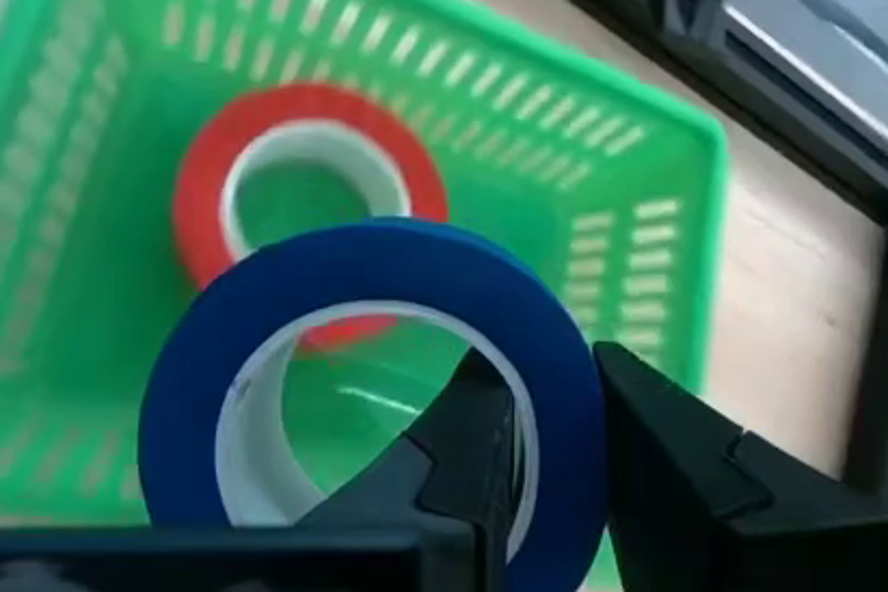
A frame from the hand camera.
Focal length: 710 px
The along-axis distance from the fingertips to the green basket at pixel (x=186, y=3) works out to 6.7 centimeters.
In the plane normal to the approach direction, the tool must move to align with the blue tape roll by 2.1 centimeters left and 2.4 centimeters up.
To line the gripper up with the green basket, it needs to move 7.8 centimeters left.
